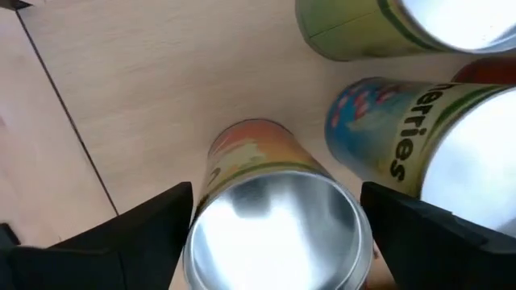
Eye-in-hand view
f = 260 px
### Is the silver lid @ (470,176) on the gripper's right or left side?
right

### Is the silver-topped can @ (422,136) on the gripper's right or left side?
right

